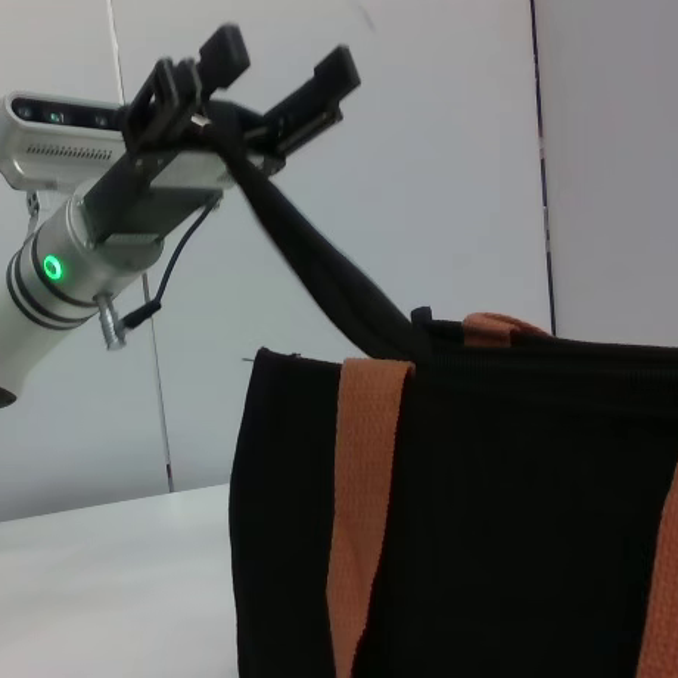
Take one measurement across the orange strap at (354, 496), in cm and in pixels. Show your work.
Physical span ≈ 9.8 cm
Edges: (331, 638), (378, 359)
Span in the image = √((378 - 331)² + (638 - 359)²) = 283 px
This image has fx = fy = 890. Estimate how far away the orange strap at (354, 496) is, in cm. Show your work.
Distance from the camera = focal length · physical span / span in the image = 890 · 9.8 / 283 = 30.8 cm
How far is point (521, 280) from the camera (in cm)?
89.2
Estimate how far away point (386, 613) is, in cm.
29.5
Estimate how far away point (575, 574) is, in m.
0.26
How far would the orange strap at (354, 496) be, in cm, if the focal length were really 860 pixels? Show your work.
Distance from the camera = focal length · physical span / span in the image = 860 · 9.8 / 283 = 29.8 cm
